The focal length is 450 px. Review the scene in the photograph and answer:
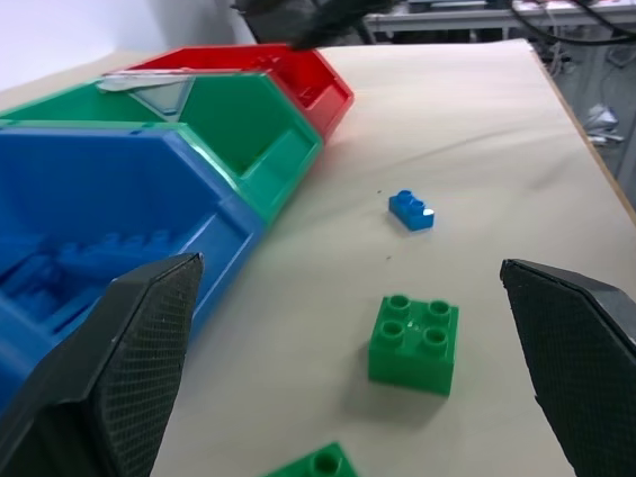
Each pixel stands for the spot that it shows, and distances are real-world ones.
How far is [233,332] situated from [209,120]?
184 millimetres

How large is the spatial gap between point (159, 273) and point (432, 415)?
123mm

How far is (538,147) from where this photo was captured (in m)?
0.36

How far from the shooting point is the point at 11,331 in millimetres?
123

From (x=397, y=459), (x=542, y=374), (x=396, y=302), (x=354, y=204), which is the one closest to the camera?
(x=542, y=374)

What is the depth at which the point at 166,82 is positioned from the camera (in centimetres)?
32.2

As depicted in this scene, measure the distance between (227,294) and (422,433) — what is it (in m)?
0.12

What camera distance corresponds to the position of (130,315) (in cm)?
6.8

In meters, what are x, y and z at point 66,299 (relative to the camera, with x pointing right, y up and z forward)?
(-0.126, -0.031, 0.222)

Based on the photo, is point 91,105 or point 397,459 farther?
point 91,105

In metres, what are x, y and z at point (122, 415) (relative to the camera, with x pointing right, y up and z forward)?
(-0.028, -0.025, 0.062)

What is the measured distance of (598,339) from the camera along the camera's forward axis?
6.8cm

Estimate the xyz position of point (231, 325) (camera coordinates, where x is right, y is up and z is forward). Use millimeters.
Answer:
(-41, -41, 207)

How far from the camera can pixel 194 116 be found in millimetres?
329

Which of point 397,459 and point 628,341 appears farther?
point 397,459

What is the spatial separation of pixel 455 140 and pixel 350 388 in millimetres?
273

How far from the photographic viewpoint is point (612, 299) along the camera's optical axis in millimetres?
71

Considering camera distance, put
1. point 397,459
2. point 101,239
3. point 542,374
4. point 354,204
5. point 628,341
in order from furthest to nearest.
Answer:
point 354,204
point 101,239
point 397,459
point 542,374
point 628,341

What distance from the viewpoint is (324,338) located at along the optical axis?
19.8 cm

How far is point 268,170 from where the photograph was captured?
0.26 metres

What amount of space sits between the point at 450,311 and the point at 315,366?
6.0 cm

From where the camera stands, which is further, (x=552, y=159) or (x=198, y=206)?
(x=552, y=159)

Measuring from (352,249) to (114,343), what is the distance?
0.20m
